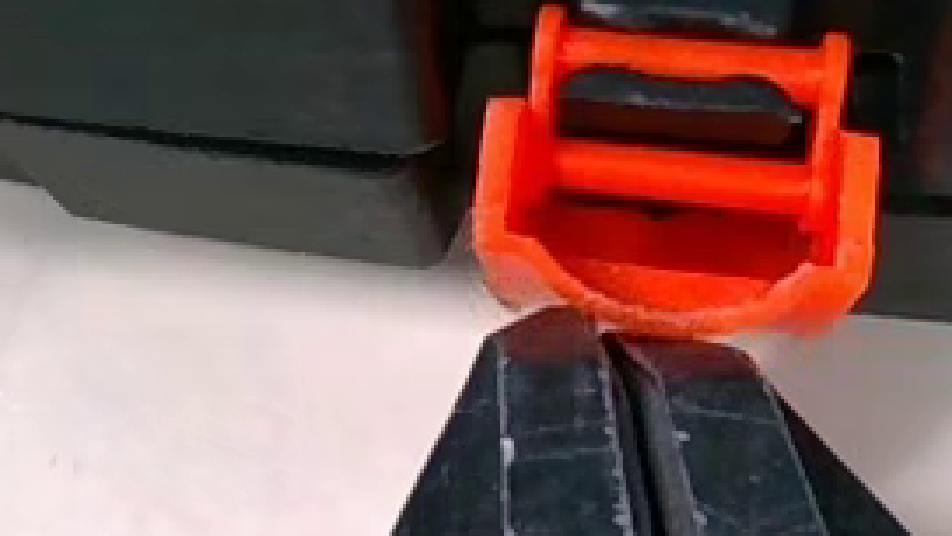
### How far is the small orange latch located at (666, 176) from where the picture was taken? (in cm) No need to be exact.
10 cm

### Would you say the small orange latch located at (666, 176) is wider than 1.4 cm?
yes

